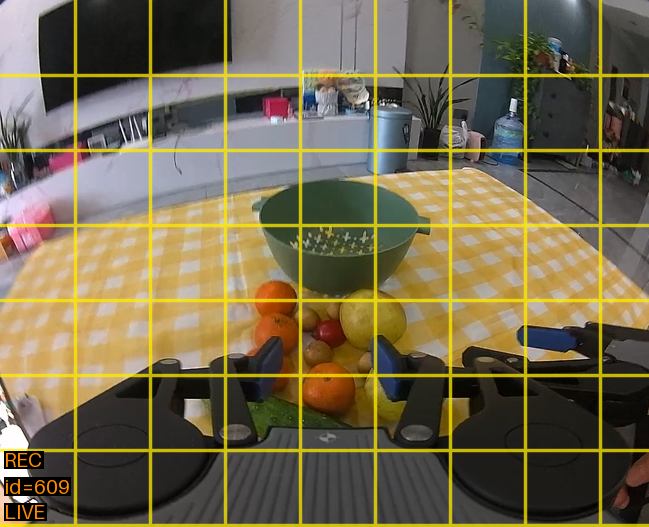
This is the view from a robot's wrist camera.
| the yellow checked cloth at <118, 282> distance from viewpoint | 0.38 m |
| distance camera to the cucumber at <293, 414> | 0.21 m |
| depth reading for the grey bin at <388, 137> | 1.61 m |
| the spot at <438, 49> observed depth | 1.78 m |
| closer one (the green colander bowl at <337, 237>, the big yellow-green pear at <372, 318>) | The big yellow-green pear |
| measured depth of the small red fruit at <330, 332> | 0.30 m |
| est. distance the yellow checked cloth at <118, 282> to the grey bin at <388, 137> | 1.58 m |
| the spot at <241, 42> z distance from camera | 1.42 m |
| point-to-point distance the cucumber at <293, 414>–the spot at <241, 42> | 1.91 m |
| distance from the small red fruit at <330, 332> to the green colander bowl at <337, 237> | 0.20 m |
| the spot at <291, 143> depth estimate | 1.68 m |
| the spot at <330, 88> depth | 1.70 m |
